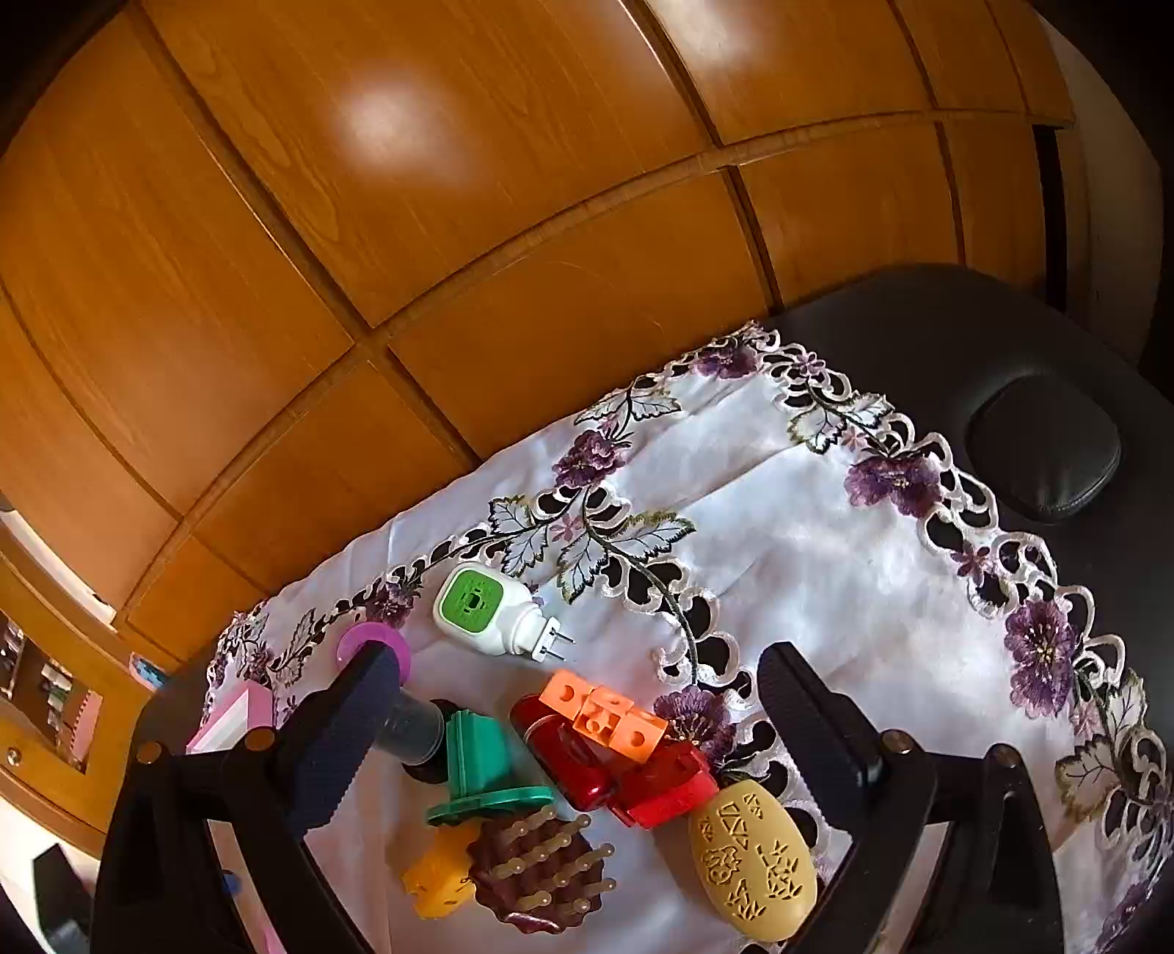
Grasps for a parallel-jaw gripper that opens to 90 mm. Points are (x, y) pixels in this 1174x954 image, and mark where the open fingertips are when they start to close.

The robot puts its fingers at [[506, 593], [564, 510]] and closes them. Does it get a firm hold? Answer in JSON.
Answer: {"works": false, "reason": "finger_hits_object"}

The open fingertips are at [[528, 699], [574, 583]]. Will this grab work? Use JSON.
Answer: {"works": false, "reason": "slips"}

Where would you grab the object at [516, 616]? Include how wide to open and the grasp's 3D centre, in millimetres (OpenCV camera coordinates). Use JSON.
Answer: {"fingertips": [[476, 671], [533, 578]], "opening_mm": 71, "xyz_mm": [-45, 70, 275]}

